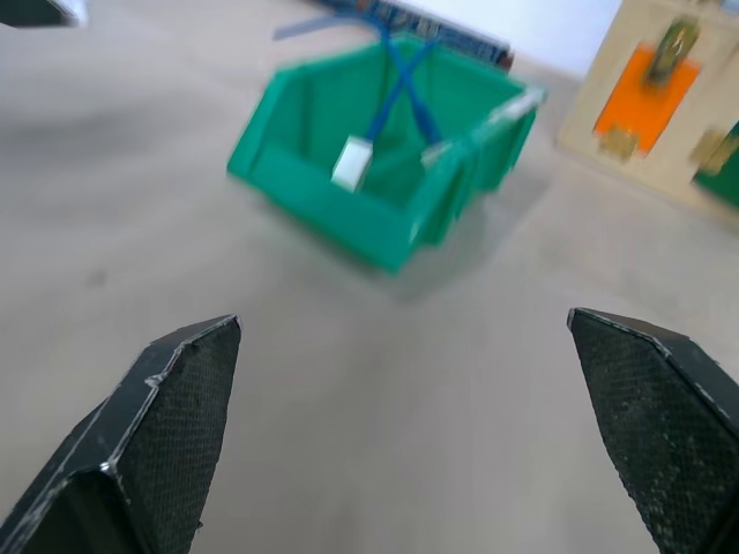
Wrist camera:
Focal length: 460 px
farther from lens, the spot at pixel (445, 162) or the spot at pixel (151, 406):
the spot at pixel (445, 162)
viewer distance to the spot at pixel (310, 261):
25.2 centimeters
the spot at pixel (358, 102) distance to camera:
29.9 centimeters
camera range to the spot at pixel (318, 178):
23.5 centimeters
